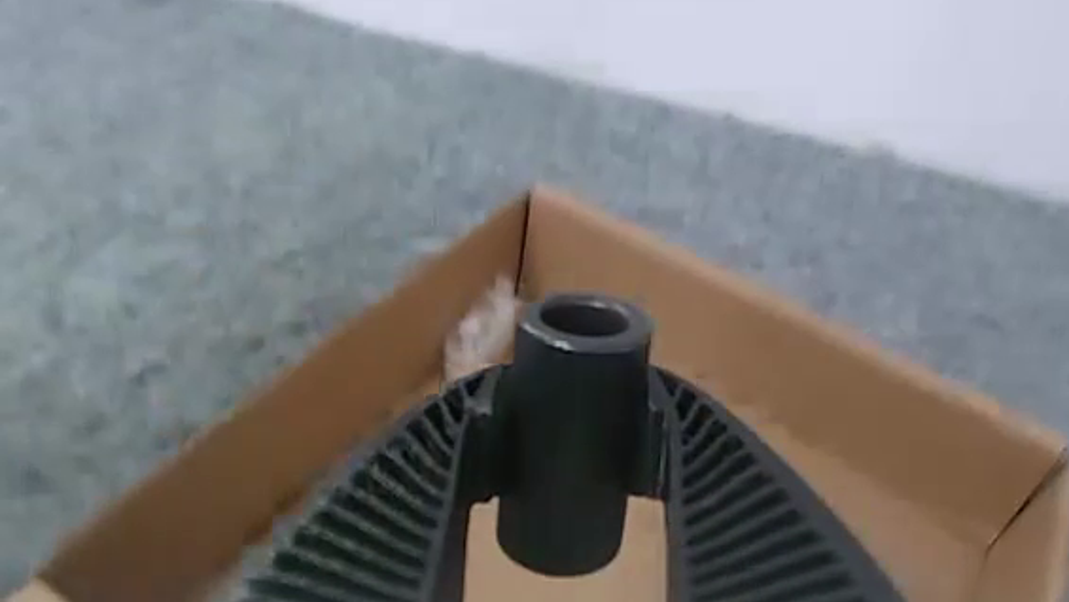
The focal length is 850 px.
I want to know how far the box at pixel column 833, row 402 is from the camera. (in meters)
0.228 m.
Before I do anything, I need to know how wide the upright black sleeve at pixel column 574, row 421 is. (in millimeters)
21 mm.
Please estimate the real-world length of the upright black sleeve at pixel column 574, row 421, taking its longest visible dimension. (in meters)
0.038 m.
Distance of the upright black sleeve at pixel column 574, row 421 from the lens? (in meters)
0.110 m.
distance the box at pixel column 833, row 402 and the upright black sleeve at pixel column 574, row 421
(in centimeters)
13.6 cm.
